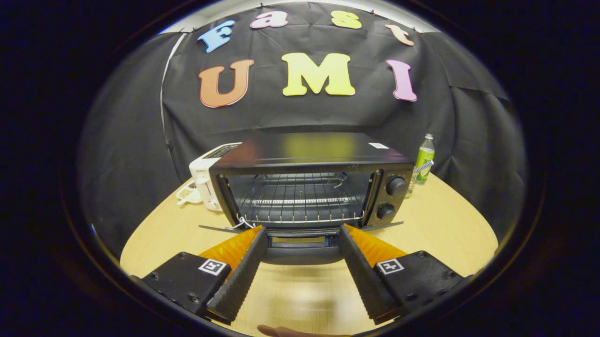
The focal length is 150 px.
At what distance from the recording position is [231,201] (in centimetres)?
26.6

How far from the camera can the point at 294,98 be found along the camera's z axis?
0.644 metres

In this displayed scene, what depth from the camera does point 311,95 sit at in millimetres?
639

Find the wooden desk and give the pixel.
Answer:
(450, 220)

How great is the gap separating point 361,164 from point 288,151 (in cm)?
12.7

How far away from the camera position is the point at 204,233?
1.018 ft

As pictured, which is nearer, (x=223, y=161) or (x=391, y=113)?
(x=223, y=161)

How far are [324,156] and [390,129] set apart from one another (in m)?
0.657

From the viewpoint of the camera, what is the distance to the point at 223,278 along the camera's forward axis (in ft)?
0.187

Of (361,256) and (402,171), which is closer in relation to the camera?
(361,256)

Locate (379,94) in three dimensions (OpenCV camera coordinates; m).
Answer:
(0.385, -0.470, 0.606)

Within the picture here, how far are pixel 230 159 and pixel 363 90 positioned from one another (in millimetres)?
723

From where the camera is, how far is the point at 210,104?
0.609 metres

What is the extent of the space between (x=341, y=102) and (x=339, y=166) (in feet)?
1.953

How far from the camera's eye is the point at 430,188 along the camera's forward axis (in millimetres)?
462

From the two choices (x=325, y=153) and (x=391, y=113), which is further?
(x=391, y=113)

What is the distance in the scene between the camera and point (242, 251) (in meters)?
0.097

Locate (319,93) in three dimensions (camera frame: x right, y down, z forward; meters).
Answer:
(0.076, -0.448, 0.635)
